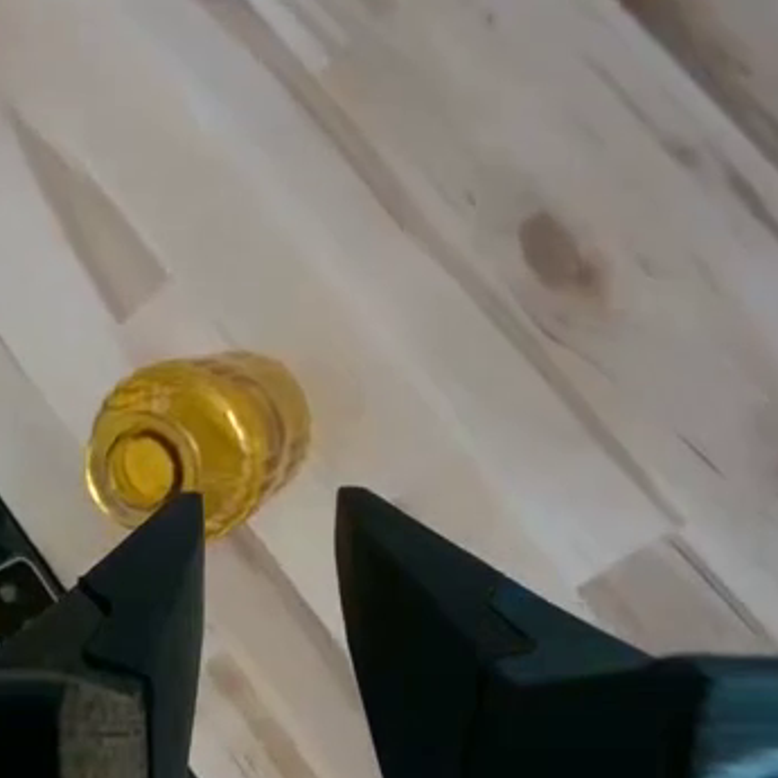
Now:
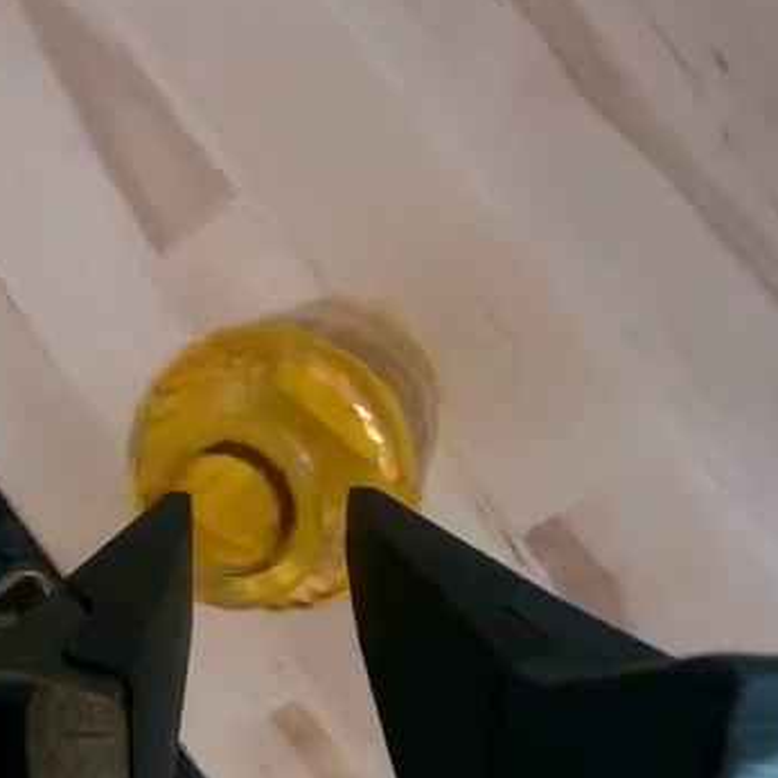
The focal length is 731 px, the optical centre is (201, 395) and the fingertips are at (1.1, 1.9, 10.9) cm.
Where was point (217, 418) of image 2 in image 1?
[137, 411]
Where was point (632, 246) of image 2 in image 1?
[429, 316]
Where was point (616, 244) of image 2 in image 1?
[419, 314]
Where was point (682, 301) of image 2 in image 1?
[461, 350]
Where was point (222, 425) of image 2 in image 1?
[140, 415]
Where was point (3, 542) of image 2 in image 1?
[3, 539]
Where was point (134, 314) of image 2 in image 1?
[102, 365]
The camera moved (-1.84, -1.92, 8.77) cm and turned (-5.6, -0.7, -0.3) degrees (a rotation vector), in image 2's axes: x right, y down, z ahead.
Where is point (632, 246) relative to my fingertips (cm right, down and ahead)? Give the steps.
Same point in image 1: (429, 316)
Lens distortion: small
Corrected for the turn = (429, 316) rotated by (5.6, 0.7, 0.3) degrees = (443, 244)
Parallax in x = 443 - 632 = -189 px
Pixels from centre = 443 - 201 = 242 px
Depth = (focal length × move right - pixels from centre × move ahead) / parallax = (731 × (-1.84) - 242 × 8.77) / (-189) = (-1345.04 - 2122.34) / (-189) = -3467.38 / (-189) = 18.3 cm
Right of the camera ≈ 10.9 cm
Down from the camera ≈ -3.8 cm
Offset = (right, down, depth) - fingertips = (10.9, -3.8, 18.3) - (1.1, 1.9, 10.9) = (9.8, -5.7, 7.4) cm
Between the fingers? no
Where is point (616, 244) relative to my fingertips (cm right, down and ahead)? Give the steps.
Same point in image 1: (419, 314)
Lens distortion: small
Corrected for the turn = (419, 314) rotated by (5.6, 0.7, 0.3) degrees = (433, 241)
Parallax in x = 433 - 616 = -183 px
Pixels from centre = 433 - 201 = 232 px
Depth = (focal length × move right - pixels from centre × move ahead) / parallax = (731 × (-1.84) - 232 × 8.77) / (-183) = (-1345.04 - 2034.64) / (-183) = -3379.68 / (-183) = 18.5 cm
Right of the camera = (x - centre x) × depth / focal length = (616 - 201) × 18.5 / 731 = 10.5 cm
Down from the camera = (y - centre y) × depth / focal length = (244 - 395) × 18.5 / 731 = -3.8 cm
Offset = (right, down, depth) - fingertips = (10.5, -3.8, 18.5) - (1.1, 1.9, 10.9) = (9.4, -5.7, 7.6) cm
Between the fingers? no
